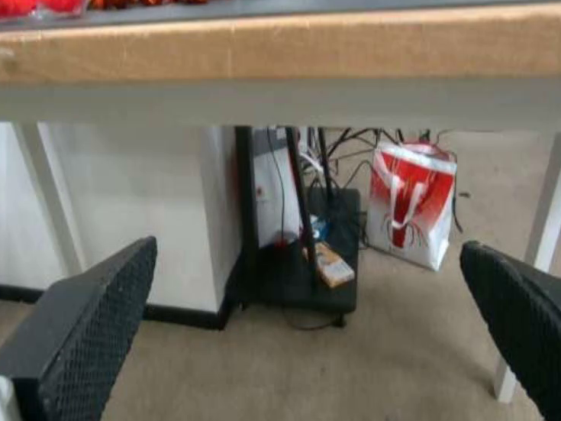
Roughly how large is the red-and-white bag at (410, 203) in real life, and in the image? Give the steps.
Real size: about 28.0 cm
Opposite edges: (369, 199), (452, 209)
Apparent size = sqrt((452 - 369)^2 + (209 - 199)^2) = 84 px
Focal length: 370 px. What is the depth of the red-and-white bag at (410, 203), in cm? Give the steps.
Depth = focal length * real size / apparent size = 370 * 28.0 / 84 = 123.3 cm
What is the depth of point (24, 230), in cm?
117.9
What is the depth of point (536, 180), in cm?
183.7
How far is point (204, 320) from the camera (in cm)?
114.3
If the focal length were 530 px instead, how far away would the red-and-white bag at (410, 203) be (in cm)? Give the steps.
Depth = focal length * real size / apparent size = 530 * 28.0 / 84 = 176.7 cm
